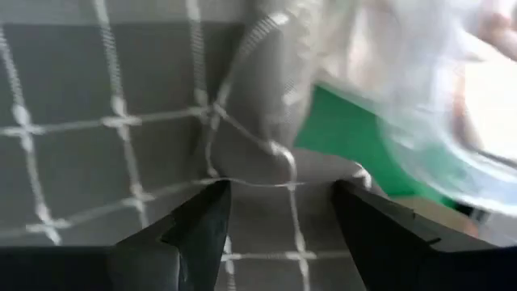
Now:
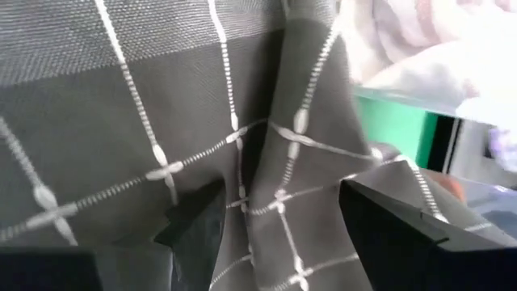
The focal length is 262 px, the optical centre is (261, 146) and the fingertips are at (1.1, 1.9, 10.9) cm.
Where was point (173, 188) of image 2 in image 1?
[128, 142]
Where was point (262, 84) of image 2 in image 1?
[219, 63]
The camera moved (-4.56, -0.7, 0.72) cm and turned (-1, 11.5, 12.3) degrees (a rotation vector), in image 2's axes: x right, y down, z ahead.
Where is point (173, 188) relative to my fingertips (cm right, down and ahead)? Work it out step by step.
In image 1: (128, 142)
Lens distortion: small
Corrected for the turn = (128, 142) rotated by (1, -11.5, -12.3) degrees = (56, 175)
Parallax in x = 56 - 173 = -117 px
Pixels from centre = 56 - 261 = -205 px
Depth = (focal length · move right - pixels from centre · move ahead) / parallax = (262 · (-4.56) - (-205) · 0.72) / (-117) = (-1194.72 - (-147.6)) / (-117) = -1047.12 / (-117) = 8.9 cm
Right of the camera = (x - centre x) · depth / focal length = (173 - 261) · 8.9 / 262 = -3.0 cm
Down from the camera = (y - centre y) · depth / focal length = (188 - 146) · 8.9 / 262 = 1.4 cm
From the fingertips = (right, down, depth) - fingertips = (-3.0, 1.4, 8.9) - (1.1, 1.9, 10.9) = (-4.1, -0.5, -2.0) cm
Between the fingers? maybe
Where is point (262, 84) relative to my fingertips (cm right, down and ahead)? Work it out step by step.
In image 1: (219, 63)
Lens distortion: small
Corrected for the turn = (219, 63) rotated by (1, -11.5, -12.3) degrees = (144, 70)
Parallax in x = 144 - 262 = -118 px
Pixels from centre = 144 - 261 = -117 px
Depth = (focal length · move right - pixels from centre · move ahead) / parallax = (262 · (-4.56) - (-117) · 0.72) / (-118) = (-1194.72 - (-84.24)) / (-118) = -1110.48 / (-118) = 9.4 cm
Right of the camera = (x - centre x) · depth / focal length = (262 - 261) · 9.4 / 262 = 0.0 cm
Down from the camera = (y - centre y) · depth / focal length = (84 - 146) · 9.4 / 262 = -2.2 cm
From the fingertips = (right, down, depth) - fingertips = (0.0, -2.2, 9.4) - (1.1, 1.9, 10.9) = (-1.1, -4.1, -1.5) cm
Between the fingers? no
